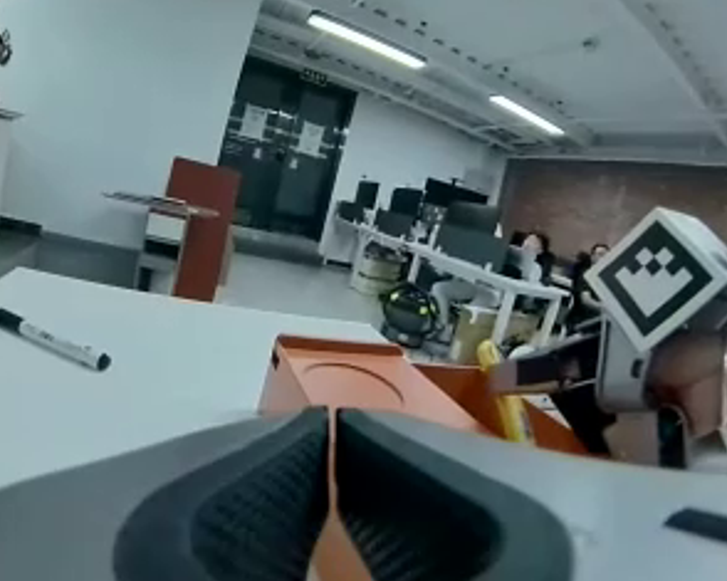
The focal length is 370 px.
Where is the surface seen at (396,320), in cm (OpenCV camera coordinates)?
(26.4, 23.8, 298.2)

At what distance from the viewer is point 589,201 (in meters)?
4.64

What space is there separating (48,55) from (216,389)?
275.5cm

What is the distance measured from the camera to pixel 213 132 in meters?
2.33

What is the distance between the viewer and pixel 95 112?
1.90 m

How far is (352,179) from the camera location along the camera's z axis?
4.53m

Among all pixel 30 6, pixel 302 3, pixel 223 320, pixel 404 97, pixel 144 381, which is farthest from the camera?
pixel 404 97

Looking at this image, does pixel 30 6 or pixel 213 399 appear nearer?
pixel 213 399

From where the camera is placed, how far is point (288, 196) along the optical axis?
4582mm

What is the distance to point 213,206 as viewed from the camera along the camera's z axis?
2243 millimetres

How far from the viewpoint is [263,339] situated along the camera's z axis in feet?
1.69

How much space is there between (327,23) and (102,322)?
324.9 cm

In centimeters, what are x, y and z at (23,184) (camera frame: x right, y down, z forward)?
(-223.7, -62.0, 182.2)

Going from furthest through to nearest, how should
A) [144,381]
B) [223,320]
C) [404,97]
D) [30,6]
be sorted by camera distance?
[404,97], [30,6], [223,320], [144,381]

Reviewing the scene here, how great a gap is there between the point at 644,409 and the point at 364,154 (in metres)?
4.65

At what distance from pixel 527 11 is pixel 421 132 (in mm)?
2331

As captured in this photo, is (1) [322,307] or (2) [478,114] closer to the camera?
(1) [322,307]

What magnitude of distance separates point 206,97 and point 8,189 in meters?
1.51

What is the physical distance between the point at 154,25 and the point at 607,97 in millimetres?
4614

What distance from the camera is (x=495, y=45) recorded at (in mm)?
3202

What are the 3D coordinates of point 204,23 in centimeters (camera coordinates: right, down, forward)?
(-109.3, -182.4, 201.6)

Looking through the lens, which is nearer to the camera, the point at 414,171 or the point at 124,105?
the point at 124,105

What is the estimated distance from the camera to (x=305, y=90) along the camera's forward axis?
4188 millimetres
